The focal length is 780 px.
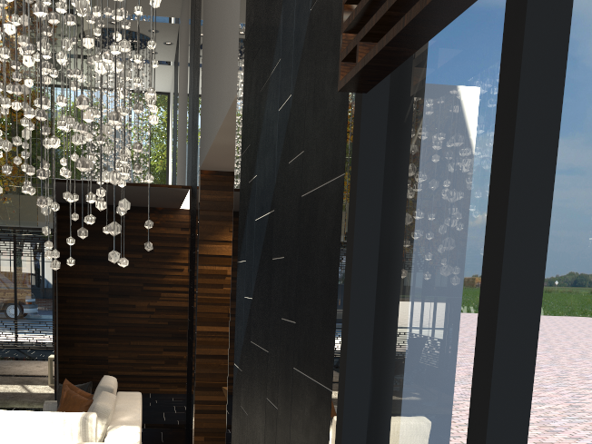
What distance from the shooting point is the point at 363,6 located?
1572 millimetres

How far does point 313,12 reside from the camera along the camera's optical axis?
8.64 feet

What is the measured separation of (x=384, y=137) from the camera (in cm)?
174

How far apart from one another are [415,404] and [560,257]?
524 millimetres

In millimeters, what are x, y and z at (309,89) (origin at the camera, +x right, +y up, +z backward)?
(37, 395, -2628)

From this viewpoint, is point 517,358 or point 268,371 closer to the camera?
point 517,358

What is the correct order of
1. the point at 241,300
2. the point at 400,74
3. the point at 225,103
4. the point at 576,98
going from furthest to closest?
the point at 225,103
the point at 241,300
the point at 400,74
the point at 576,98

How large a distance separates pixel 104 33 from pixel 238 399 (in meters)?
6.12

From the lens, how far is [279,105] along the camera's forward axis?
3.20 meters

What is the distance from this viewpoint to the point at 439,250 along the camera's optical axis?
1374 millimetres

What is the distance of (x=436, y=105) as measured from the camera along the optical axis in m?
1.46

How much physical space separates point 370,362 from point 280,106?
1656mm

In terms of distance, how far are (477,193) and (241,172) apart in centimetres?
315

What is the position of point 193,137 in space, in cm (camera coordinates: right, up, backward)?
(-112, 88, -897)

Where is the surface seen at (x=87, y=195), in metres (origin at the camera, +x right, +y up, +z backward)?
(-0.89, 0.11, -3.44)

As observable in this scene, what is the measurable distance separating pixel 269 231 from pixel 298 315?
77 cm

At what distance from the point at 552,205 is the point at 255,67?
3068 millimetres

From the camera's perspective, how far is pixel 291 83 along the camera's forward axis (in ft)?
9.73

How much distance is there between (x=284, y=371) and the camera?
2758mm

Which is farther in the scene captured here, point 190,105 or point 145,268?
point 145,268

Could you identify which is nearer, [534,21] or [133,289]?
[534,21]

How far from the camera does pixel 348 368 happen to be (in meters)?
1.70

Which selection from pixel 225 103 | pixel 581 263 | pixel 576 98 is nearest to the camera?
pixel 581 263
